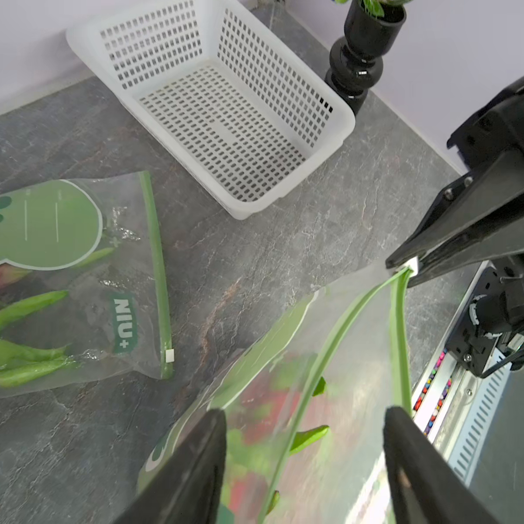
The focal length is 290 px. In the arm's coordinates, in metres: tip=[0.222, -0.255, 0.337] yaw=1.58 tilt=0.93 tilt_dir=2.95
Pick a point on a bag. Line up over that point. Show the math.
Bag: at (24, 299)
Spot straight below the gripper: (234, 409)
Gap right in the picture ≈ -0.224 m
Gap up in the picture ≈ 0.097 m
Picture right, in the arm's axes = (cos(yaw), sin(yaw)) = (cos(1.58), sin(1.58)) = (-0.009, 1.000)
Picture up, in the arm's axes = (-sin(yaw), cos(yaw)) = (-1.000, -0.009)
Move = gap right * picture right + gap up * picture up = -0.224 * (-0.009, 1.000) + 0.097 * (-1.000, -0.009) = (-0.095, -0.225) m
Goal = tip + move = (0.222, -0.255) + (-0.095, -0.225) = (0.127, -0.480) m
Distance to move = sqrt((-0.095)^2 + (-0.225)^2) = 0.244 m
Already lined up (within 0.02 m)? 0.244 >= 0.02, so no
